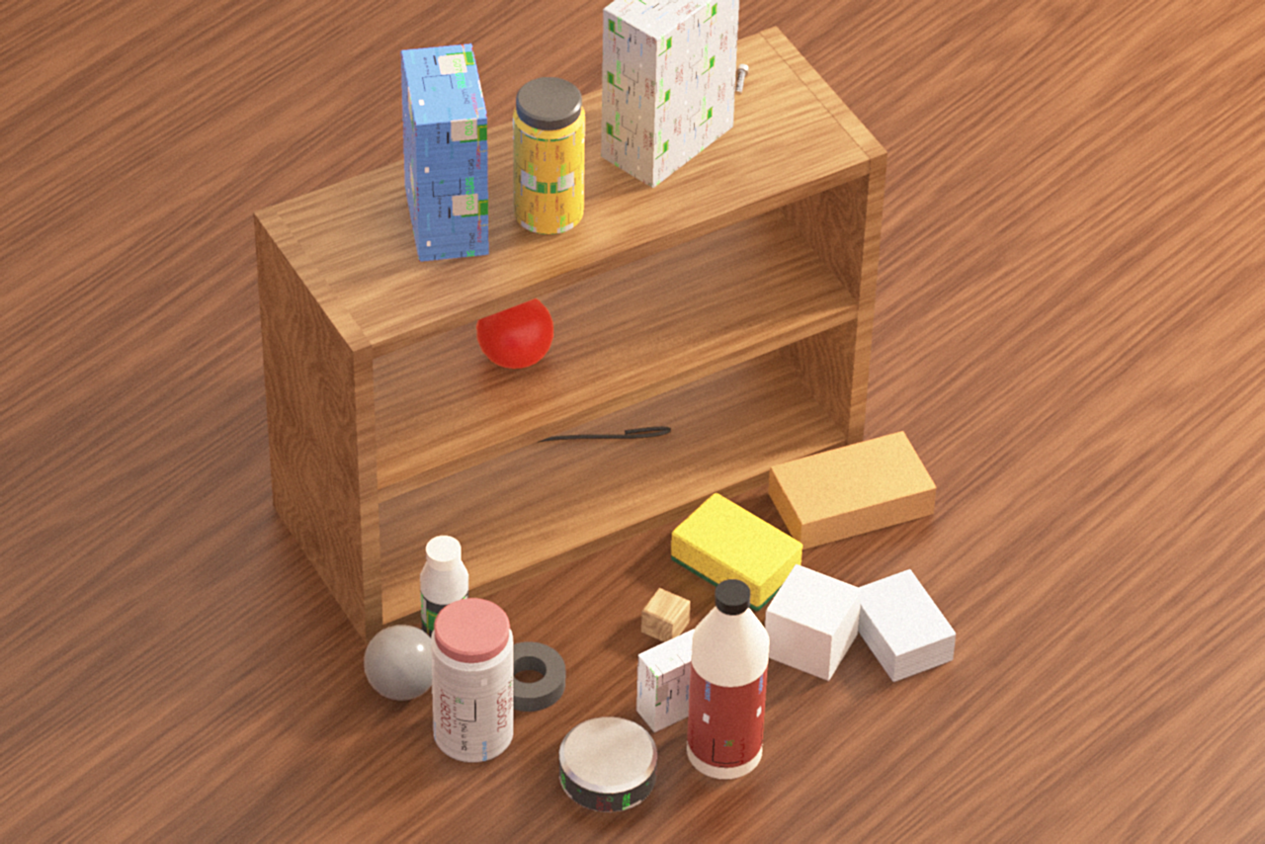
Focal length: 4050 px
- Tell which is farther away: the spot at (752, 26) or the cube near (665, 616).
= spot at (752, 26)
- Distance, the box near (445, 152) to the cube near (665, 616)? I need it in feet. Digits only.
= 1.7
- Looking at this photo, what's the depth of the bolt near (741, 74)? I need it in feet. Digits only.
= 11.9
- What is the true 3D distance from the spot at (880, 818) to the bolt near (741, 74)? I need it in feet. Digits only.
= 2.2
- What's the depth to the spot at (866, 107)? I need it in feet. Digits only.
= 13.7
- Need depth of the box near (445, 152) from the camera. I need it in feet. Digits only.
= 11.1
